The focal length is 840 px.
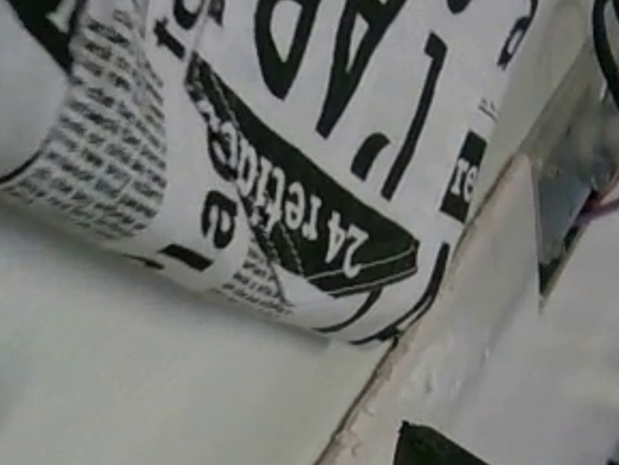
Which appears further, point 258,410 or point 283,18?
point 258,410

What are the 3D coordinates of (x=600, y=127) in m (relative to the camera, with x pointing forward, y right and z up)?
(0.489, 0.159, 0.056)

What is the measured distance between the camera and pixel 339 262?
0.828ft

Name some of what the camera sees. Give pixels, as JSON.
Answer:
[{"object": "black-and-white newspaper-print cloth", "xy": [238, 37]}]

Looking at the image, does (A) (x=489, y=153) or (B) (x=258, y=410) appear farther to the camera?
(A) (x=489, y=153)

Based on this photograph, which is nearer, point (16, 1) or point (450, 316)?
point (16, 1)

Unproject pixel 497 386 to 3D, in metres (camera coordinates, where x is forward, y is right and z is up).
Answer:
(0.491, 0.108, -0.090)

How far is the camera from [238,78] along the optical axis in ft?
0.658

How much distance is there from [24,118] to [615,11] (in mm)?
394

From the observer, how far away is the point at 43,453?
0.690ft

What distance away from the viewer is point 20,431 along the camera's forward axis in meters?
0.202

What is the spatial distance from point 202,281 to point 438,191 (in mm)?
106

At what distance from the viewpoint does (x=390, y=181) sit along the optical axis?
0.265 m

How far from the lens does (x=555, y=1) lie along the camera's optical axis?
43.1 cm

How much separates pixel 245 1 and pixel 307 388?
16.7cm

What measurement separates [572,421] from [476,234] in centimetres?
32.2

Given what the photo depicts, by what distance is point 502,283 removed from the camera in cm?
45.5

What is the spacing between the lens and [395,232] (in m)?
0.273
